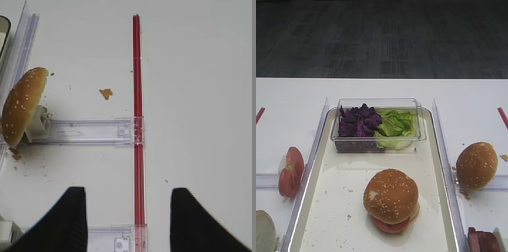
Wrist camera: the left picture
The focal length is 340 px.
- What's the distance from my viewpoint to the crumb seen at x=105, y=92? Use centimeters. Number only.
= 44.7
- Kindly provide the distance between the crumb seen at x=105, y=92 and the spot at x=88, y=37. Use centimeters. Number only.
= 11.6
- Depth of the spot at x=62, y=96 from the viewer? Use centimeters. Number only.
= 44.6
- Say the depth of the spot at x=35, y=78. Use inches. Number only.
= 13.8
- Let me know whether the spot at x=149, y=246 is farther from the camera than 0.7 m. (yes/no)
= No
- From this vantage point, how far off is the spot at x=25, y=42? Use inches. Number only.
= 20.0
